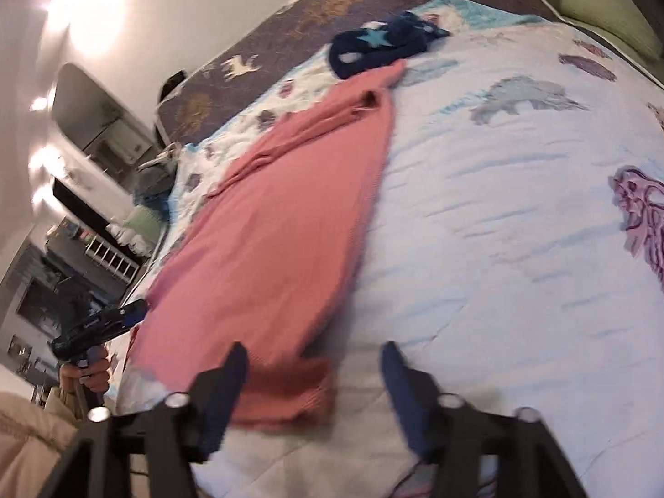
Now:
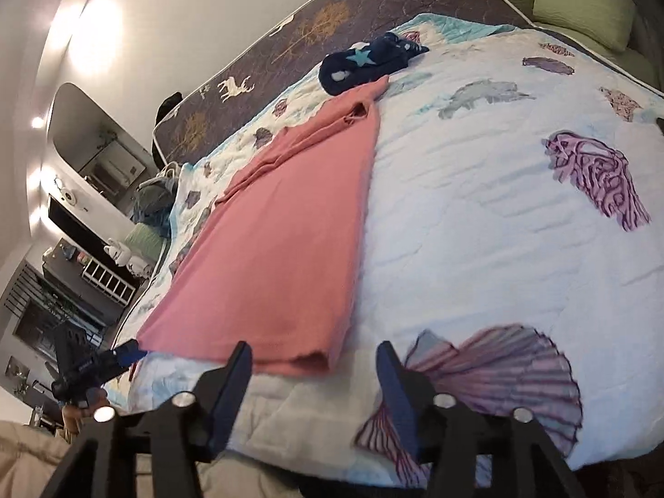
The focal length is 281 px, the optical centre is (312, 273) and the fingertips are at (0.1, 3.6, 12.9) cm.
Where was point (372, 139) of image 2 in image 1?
[385, 137]
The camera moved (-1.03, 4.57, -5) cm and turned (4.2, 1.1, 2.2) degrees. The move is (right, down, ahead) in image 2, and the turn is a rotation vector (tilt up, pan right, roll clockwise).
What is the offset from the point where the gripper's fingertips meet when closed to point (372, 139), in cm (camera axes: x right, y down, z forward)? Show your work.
Match in image 1: (385, 137)
Lens distortion: too large to triangulate
Depth by eye: about 27.8 cm
Right of the camera: about 6.5 cm
Down from the camera: about -14.7 cm
From the fingertips = (right, down, depth) - fingertips = (6.5, -14.7, 27.8) - (0.1, 3.6, 12.9) = (6.4, -18.3, 14.9) cm
Would closing now pinch that exact spot? no
